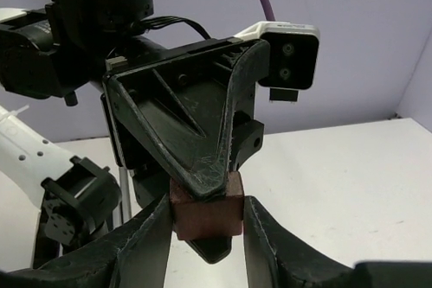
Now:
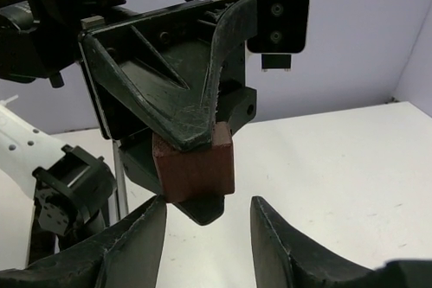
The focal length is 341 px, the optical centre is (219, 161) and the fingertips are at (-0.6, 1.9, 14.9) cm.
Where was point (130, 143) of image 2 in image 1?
[143, 174]
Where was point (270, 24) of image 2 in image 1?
[280, 61]
